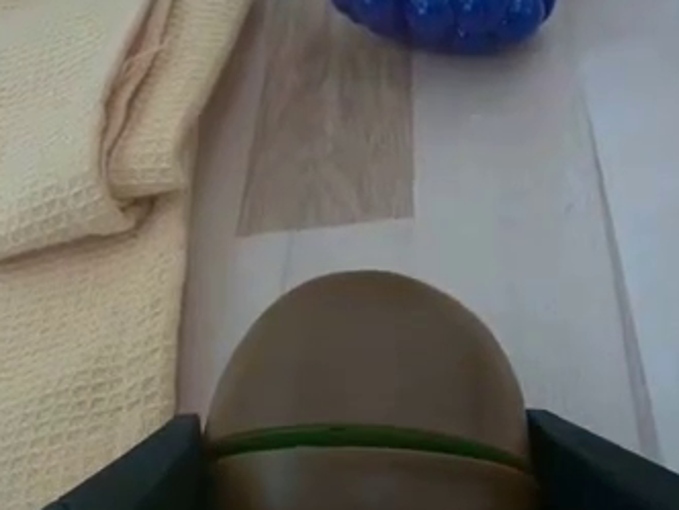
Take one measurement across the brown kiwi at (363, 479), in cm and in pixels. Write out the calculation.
True size ≈ 4.4 cm
Opposite edges: (209, 479), (532, 479)
Size in pixels = 532 - 209 = 323 px
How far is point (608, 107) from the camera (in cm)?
16.4
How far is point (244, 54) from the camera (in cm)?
21.5
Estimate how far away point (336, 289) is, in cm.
10.5
